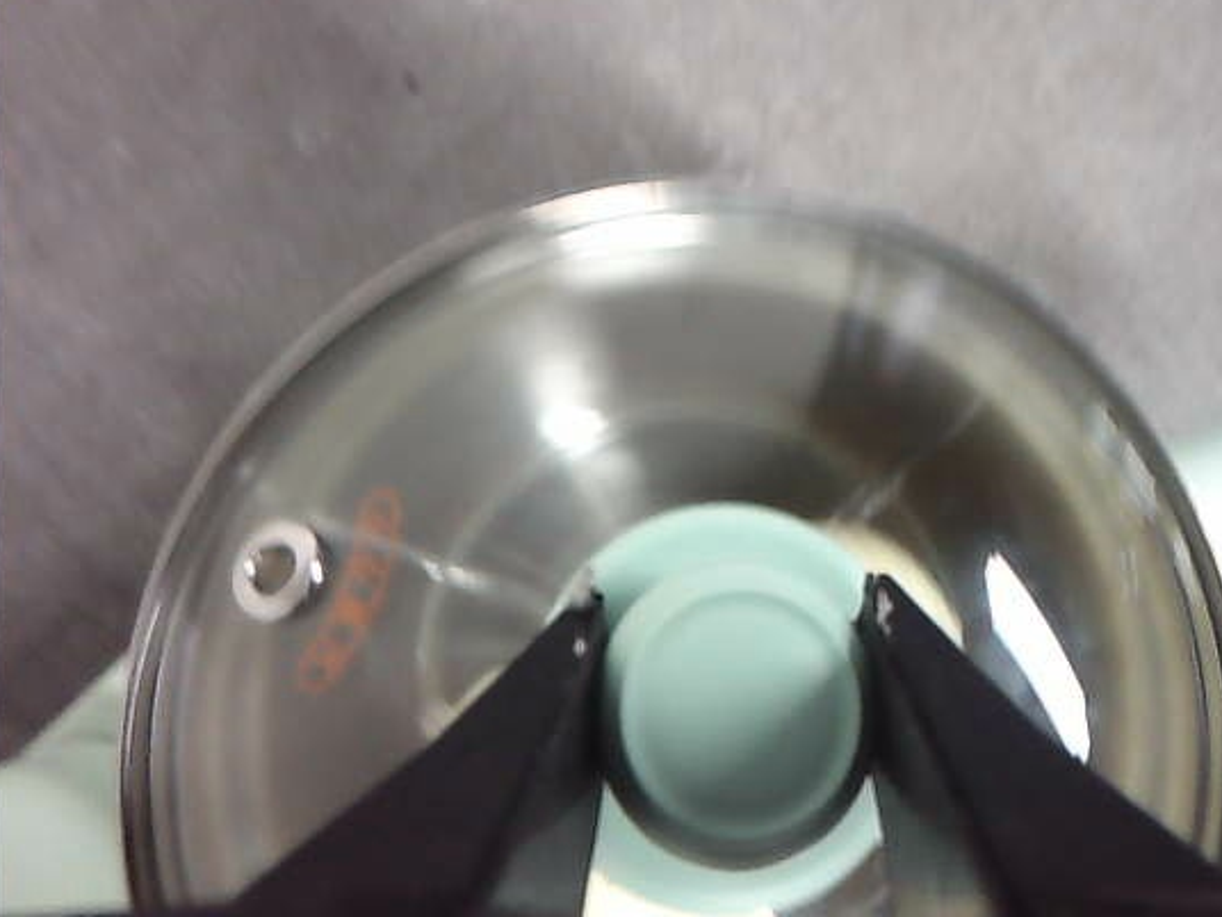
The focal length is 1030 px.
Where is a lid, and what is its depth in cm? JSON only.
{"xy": [609, 359], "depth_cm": 16.5}
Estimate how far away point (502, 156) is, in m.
0.317
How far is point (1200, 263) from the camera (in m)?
0.329
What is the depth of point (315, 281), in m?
0.304
